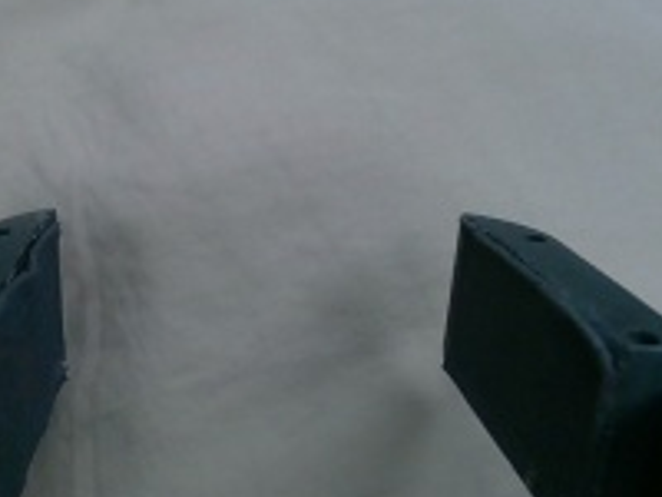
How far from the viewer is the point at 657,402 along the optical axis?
7.5 cm

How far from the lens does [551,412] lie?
84 mm

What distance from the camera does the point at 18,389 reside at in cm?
7.6

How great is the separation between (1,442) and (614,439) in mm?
60

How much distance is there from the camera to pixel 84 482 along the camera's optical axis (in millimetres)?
96

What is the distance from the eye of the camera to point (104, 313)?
0.378ft

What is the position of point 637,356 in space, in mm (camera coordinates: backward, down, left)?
(-73, 10, -27)

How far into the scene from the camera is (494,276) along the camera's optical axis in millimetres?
95

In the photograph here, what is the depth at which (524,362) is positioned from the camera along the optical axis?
0.089 metres

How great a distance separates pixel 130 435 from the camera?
0.335 ft

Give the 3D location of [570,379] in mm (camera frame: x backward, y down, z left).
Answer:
(-80, 13, -24)

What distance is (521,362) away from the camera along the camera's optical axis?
9.0 cm

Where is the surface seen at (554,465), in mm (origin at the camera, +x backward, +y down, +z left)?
(-83, 23, -23)

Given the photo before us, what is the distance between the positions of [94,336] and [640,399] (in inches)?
3.02
